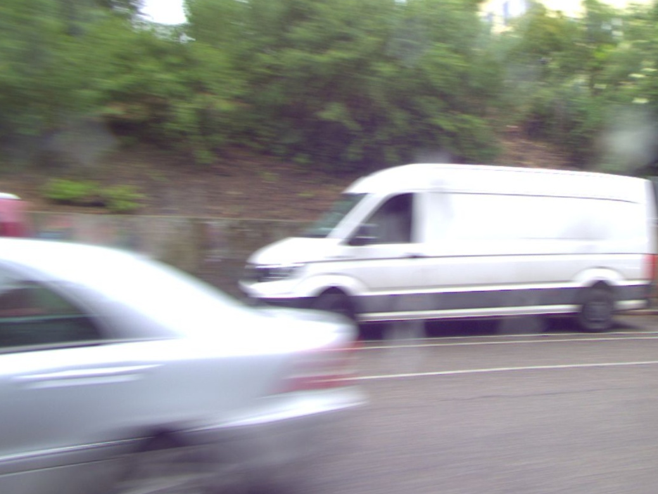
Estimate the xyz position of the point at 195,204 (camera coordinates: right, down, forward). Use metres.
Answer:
(-2.71, -0.83, 13.25)

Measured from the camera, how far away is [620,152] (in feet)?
53.4

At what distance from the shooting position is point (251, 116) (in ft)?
52.4

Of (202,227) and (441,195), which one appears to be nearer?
(441,195)

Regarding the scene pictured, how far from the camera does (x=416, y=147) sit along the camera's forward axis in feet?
51.2

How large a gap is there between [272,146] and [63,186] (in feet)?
16.8

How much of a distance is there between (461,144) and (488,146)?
0.72 meters

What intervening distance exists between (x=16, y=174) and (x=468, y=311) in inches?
351

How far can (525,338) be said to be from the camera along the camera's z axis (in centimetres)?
875

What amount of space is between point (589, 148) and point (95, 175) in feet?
41.8

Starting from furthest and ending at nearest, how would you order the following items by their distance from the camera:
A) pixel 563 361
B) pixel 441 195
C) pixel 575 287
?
pixel 575 287 > pixel 441 195 > pixel 563 361

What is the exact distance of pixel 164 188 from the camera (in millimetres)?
13318

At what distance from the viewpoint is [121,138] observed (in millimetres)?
14495

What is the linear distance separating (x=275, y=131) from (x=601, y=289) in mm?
9012

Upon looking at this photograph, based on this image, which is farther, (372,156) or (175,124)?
(372,156)

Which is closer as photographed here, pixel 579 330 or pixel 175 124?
pixel 579 330

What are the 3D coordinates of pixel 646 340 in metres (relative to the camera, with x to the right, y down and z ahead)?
(4.62, 1.30, 8.62)

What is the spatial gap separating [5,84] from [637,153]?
14552mm

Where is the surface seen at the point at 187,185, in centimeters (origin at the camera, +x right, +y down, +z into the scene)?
(-296, -125, 1370)

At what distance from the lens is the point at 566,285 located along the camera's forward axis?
9590 millimetres

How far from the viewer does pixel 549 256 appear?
948 cm

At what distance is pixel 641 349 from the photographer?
312 inches

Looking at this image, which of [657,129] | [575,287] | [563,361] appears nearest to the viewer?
[563,361]
